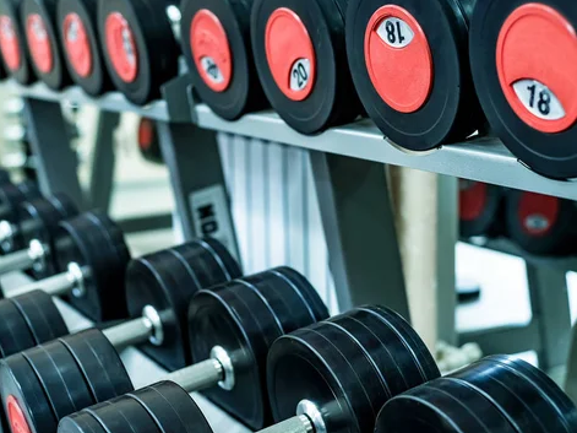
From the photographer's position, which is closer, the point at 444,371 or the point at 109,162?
the point at 444,371

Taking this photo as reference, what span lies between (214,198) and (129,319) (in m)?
0.27

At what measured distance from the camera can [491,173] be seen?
0.72m

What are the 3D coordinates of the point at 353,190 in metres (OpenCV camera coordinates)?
(0.09, -0.03, 1.05)

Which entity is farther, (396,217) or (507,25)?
(396,217)

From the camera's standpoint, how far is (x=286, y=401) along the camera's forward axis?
3.07 feet

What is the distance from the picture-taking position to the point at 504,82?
661mm

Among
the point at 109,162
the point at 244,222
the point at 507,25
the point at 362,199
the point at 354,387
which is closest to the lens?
the point at 507,25

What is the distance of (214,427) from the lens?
106cm

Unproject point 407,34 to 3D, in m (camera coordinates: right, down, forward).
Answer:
(0.11, -0.17, 0.75)

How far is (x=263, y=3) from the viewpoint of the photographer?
0.93 m

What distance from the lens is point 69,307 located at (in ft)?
5.03

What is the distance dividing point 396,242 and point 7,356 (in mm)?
556

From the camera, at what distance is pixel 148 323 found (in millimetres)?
1222

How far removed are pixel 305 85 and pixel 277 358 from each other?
0.32 meters

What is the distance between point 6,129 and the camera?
401 cm

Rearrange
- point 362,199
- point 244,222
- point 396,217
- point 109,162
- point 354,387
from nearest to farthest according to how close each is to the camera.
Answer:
point 354,387 < point 362,199 < point 396,217 < point 244,222 < point 109,162

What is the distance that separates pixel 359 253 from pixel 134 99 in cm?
49

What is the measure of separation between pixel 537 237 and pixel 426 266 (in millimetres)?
466

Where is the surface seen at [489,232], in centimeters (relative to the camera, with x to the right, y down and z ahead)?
(52, 4, 202)

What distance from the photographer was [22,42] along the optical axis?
5.32 ft

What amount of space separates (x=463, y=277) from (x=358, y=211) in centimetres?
157

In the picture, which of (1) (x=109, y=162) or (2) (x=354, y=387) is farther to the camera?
(1) (x=109, y=162)
